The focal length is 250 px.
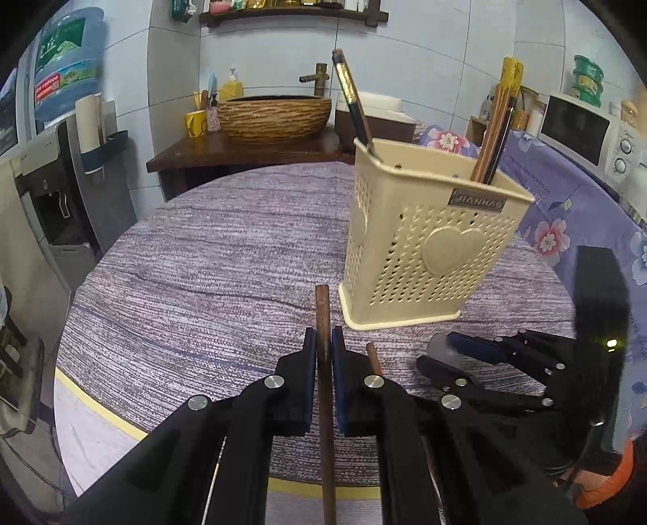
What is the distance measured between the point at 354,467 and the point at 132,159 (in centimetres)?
101.9

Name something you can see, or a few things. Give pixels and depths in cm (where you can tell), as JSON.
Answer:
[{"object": "dark handle", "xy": [352, 97], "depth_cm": 14.2}, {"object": "woven basin", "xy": [275, 117], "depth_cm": 58.3}, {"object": "floral cloth", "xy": [566, 210]}, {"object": "microwave", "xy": [586, 133]}, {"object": "dark brown chopstick", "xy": [322, 315], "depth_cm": 13.3}, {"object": "cream perforated utensil holder", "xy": [429, 242], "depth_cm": 15.9}]

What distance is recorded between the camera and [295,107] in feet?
1.897

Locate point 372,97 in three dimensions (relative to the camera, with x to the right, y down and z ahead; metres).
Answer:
(0.122, -0.443, 0.509)

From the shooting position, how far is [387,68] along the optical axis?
30.59 inches

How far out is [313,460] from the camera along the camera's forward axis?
14.0 centimetres

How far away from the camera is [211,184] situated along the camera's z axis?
436 mm

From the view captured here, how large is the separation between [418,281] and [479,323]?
123 millimetres

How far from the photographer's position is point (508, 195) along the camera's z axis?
0.134 meters

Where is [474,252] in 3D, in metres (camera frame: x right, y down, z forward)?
(0.122, -0.015, 0.173)

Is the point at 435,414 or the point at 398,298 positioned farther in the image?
the point at 398,298

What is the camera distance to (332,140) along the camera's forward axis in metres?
0.735

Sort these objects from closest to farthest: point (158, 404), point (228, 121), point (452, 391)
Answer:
point (452, 391), point (158, 404), point (228, 121)

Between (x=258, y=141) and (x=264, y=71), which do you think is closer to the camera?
(x=258, y=141)

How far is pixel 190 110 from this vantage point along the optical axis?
0.769m

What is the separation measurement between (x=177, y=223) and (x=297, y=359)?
1.131 ft

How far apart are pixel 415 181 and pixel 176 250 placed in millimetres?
292

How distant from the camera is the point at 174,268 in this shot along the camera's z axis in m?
0.265
